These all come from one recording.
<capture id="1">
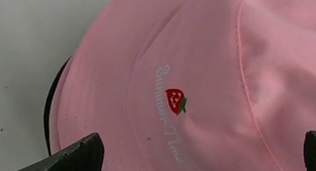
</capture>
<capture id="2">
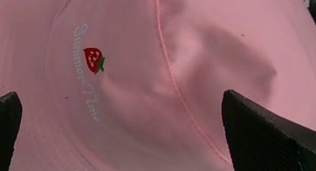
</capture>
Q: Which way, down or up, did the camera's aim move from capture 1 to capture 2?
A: down
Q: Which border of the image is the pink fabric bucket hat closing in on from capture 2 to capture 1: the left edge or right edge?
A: right edge
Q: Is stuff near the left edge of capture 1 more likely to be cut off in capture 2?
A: yes
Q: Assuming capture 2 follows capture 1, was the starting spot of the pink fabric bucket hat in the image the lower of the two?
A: yes
